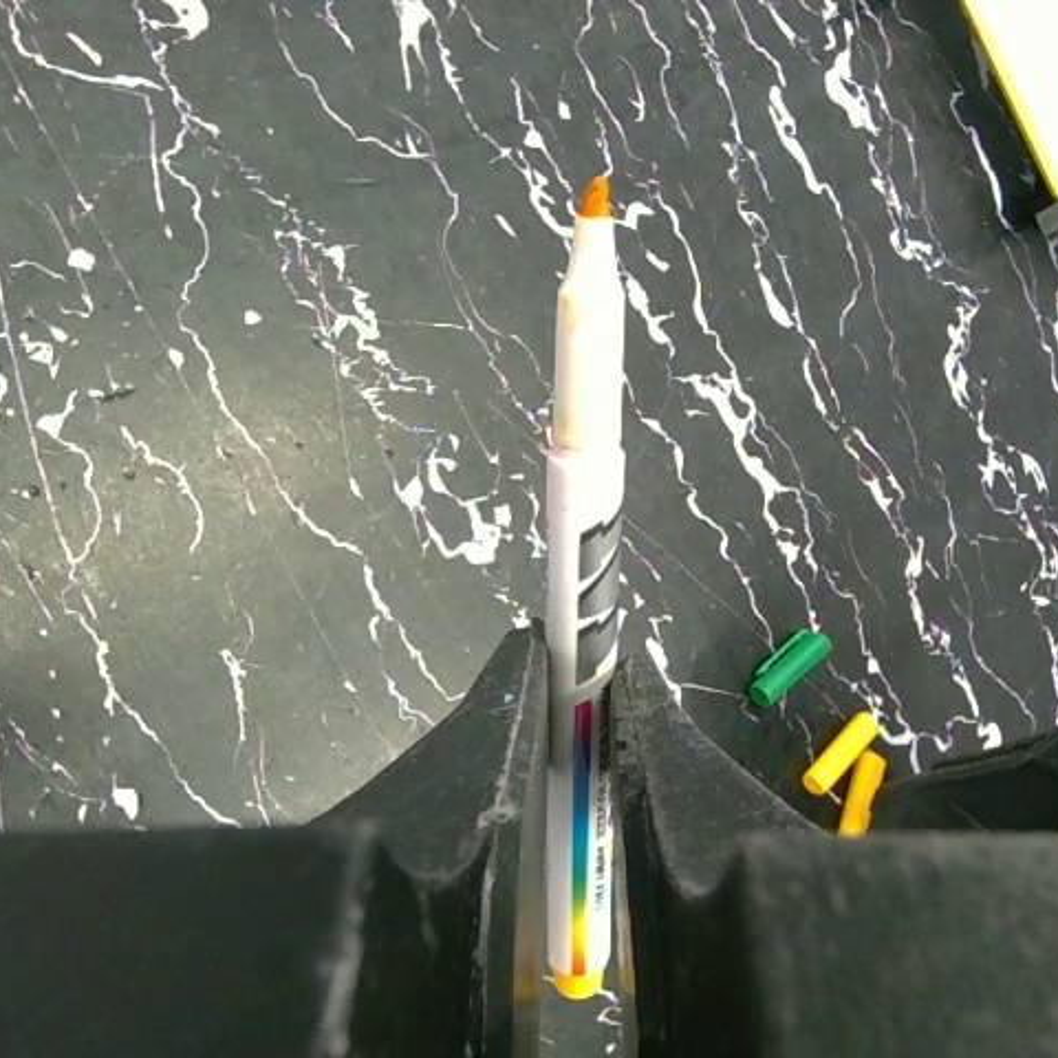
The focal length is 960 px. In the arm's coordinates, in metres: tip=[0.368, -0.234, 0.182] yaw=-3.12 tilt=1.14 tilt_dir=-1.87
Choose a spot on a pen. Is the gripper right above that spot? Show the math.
Pen: at (587, 336)
Going straight down, the gripper lands at: (275, 677)
Error right in the image ≈ -0.024 m (measured in the arm's xy plane; from this camera angle, the point appears right of the landing spot)
Error up in the image ≈ 0.035 m
Image right, in the arm's axes = (cos(yaw), sin(yaw)) = (cos(-3.12), sin(-3.12)) = (-1.000, -0.022)
Image up, in the arm's axes = (-sin(yaw), cos(yaw)) = (0.022, -1.000)
Move = error right × image right + error up × image up = -0.024 × (-1.000, -0.022) + 0.035 × (0.022, -1.000) = (0.025, -0.034) m
Target = tip + move = (0.368, -0.234) + (0.025, -0.034) = (0.393, -0.268) m
Length of the move = √(0.025² + (-0.034)²) = 0.042 m
Lined up (within 0.02 m)? 0.042 ≥ 0.02, so no
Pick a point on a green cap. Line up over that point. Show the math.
Green cap: at (801, 651)
Going straight down, the gripper lands at: (275, 677)
Error right in the image ≈ 0.208 m
Error up in the image ≈ 0.014 m
Image right, in the arm's axes = (cos(yaw), sin(yaw)) = (cos(-3.12), sin(-3.12)) = (-1.000, -0.022)
Image up, in the arm's axes = (-sin(yaw), cos(yaw)) = (0.022, -1.000)
Move = error right × image right + error up × image up = 0.208 × (-1.000, -0.022) + 0.014 × (0.022, -1.000) = (-0.208, -0.019) m
Target = tip + move = (0.368, -0.234) + (-0.208, -0.019) = (0.160, -0.253) m
Length of the move = √((-0.208)² + (-0.019)²) = 0.209 m
Lined up before moving (within 0.02 m)? 0.209 ≥ 0.02, so no
